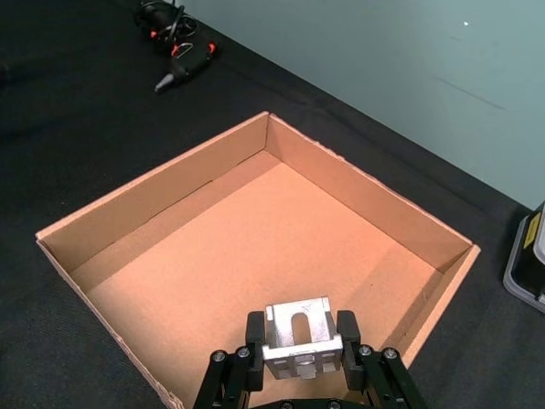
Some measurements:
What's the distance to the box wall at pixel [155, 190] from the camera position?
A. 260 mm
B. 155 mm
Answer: A
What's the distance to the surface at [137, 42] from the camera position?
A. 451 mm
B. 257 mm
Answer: A
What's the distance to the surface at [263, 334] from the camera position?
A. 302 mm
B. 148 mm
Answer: B
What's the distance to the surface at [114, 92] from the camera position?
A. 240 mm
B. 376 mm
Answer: B
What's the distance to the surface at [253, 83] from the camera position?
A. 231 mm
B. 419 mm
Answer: B
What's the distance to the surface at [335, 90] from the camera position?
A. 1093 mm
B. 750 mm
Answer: B
